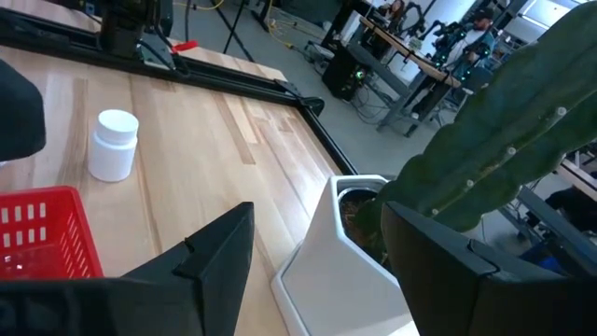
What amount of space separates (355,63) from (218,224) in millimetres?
3621

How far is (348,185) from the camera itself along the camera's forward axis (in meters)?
0.29

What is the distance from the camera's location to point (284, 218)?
1.351 feet

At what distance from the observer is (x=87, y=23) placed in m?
0.52

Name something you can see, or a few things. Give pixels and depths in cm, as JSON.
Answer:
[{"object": "white hexagonal pot", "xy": [340, 257], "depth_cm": 23.2}, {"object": "tall green cactus", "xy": [505, 131], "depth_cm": 18.8}]

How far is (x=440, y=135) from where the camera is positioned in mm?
224

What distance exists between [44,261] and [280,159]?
1.102ft

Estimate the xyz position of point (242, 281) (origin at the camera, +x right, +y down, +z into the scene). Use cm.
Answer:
(-1.6, 3.4, 8.9)

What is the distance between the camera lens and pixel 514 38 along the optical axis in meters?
3.79

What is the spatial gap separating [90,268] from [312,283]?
0.17m

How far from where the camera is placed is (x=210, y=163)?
42.2 cm

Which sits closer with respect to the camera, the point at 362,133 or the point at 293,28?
the point at 362,133

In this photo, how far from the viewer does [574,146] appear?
18.7 cm

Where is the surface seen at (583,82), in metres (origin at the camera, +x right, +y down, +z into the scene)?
(0.158, -0.046, 0.166)

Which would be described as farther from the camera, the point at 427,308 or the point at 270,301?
the point at 270,301

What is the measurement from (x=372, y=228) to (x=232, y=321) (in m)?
0.20

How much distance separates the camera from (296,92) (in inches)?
27.79

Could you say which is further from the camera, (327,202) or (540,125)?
(327,202)
